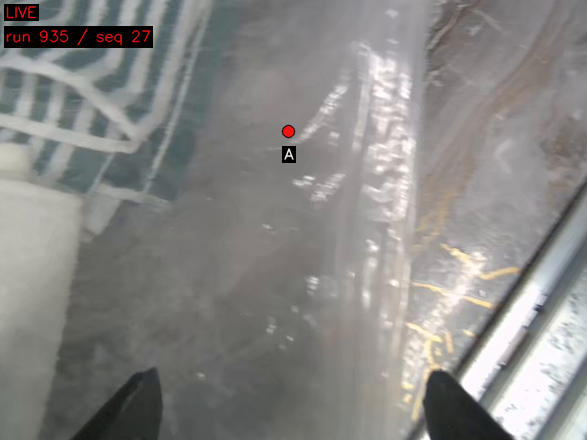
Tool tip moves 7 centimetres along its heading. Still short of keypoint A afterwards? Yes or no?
yes
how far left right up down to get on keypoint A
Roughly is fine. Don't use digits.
left: zero centimetres, up: two centimetres
